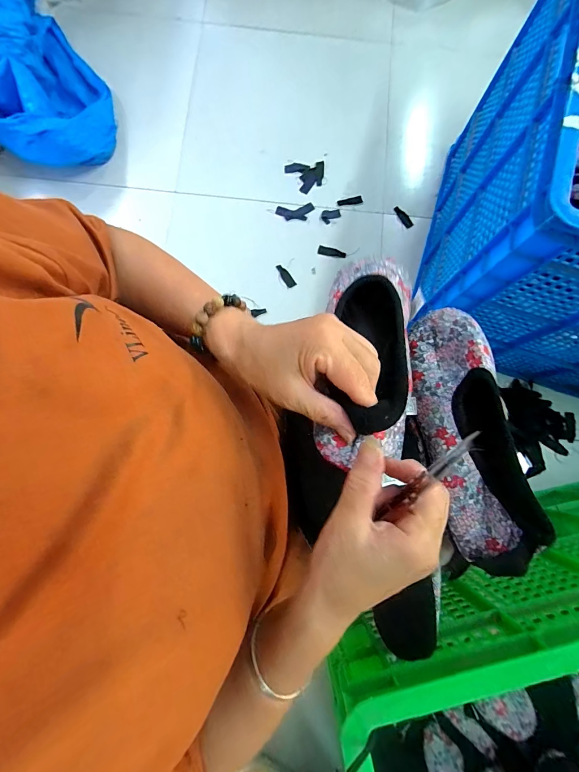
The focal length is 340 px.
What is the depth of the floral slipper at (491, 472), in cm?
35.1
